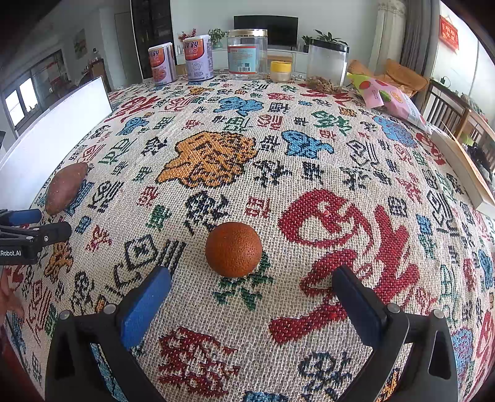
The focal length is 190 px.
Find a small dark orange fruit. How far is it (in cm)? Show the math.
Pixel: (232, 250)
Edge pixels: (205, 249), (261, 249)
Apparent size = 261 - 205 = 56 px
Actual size ≈ 3.0 cm
Distance from the camera = focal length * actual size / apparent size = 190 * 3.0 / 56 = 10.2 cm
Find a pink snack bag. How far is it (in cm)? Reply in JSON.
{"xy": [377, 92], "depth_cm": 24.4}
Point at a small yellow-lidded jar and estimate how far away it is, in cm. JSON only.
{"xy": [281, 70], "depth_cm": 31.0}
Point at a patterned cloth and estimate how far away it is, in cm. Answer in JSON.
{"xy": [334, 182], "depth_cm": 15.1}
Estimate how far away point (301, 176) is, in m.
0.155
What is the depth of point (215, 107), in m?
0.247
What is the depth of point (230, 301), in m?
0.099
